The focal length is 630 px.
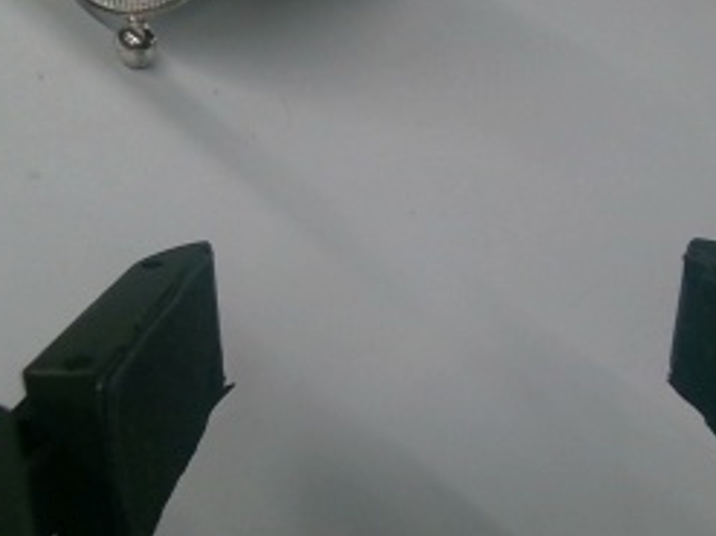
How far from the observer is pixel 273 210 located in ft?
0.543

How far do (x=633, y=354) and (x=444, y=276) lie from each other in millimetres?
52

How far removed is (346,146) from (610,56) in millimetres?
133

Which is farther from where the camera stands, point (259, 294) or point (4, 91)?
point (4, 91)

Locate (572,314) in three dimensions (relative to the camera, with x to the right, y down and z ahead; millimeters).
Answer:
(56, 12, 163)

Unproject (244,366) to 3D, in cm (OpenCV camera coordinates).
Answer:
(-2.4, 2.1, 13.7)

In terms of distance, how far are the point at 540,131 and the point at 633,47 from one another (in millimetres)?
87

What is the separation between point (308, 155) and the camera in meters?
0.181

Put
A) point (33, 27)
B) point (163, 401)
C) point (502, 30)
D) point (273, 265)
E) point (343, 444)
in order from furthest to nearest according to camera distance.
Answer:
point (502, 30)
point (33, 27)
point (273, 265)
point (343, 444)
point (163, 401)

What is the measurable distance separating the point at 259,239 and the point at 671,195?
0.135m

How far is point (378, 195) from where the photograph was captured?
0.175 meters

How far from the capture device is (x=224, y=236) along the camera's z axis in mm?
157

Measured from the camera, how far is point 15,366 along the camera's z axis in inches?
5.04

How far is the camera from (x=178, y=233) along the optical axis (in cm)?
15.5

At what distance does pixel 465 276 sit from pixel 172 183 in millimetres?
80

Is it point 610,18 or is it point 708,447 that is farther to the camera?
point 610,18

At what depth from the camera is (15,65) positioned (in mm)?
180

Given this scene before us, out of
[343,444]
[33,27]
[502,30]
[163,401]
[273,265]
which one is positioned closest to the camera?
[163,401]

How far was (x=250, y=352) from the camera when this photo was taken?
5.48 inches

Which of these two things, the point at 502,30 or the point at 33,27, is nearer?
the point at 33,27

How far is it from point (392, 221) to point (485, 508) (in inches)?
3.00

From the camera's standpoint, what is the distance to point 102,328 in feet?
0.242

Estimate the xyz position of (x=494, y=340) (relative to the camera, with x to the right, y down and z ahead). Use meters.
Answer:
(0.033, 0.018, 0.153)
